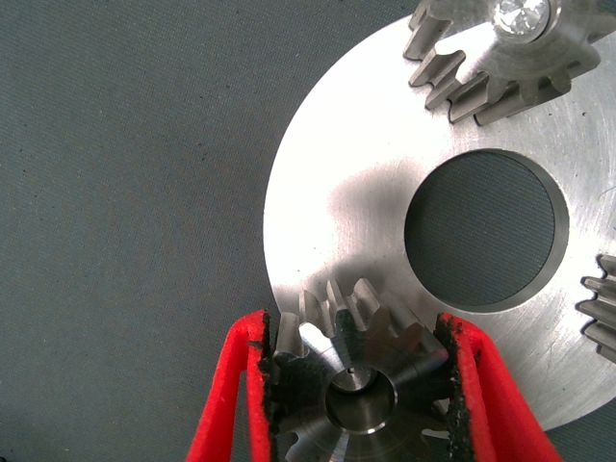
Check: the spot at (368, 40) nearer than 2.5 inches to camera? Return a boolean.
false

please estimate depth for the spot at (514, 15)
85 millimeters

